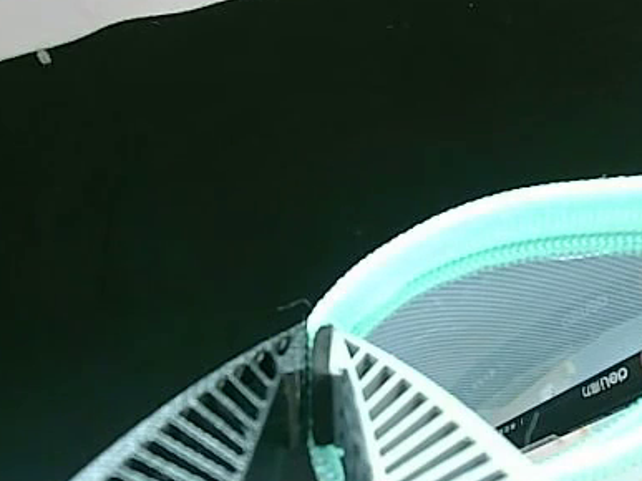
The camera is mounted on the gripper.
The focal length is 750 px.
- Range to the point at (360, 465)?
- 10.6 cm.
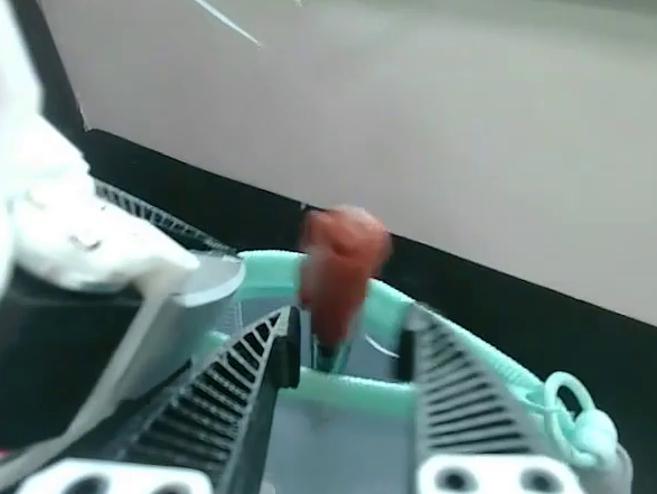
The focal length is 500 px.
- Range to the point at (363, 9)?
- 38.4 cm.
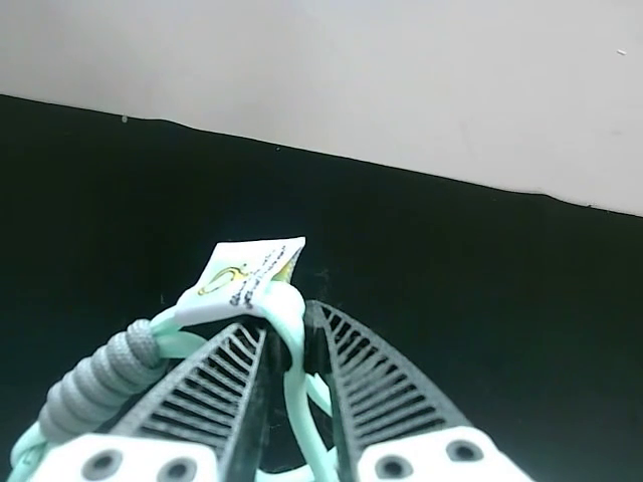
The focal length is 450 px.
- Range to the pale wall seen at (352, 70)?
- 40.8 cm.
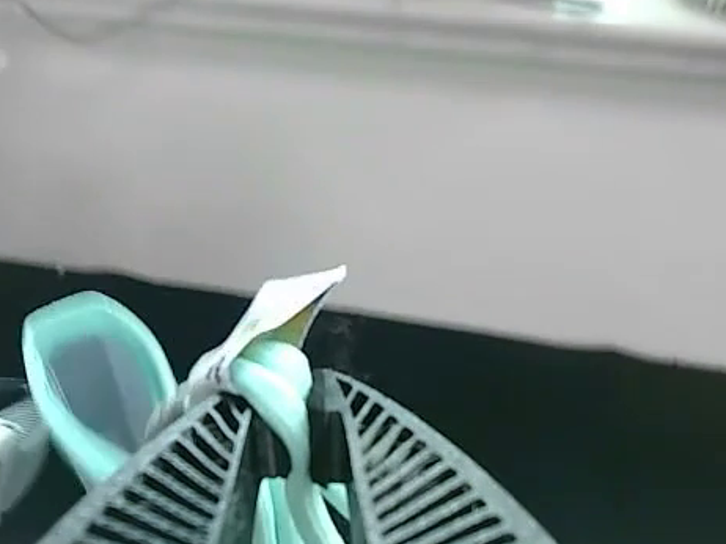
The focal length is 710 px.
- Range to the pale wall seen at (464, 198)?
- 49.5 cm.
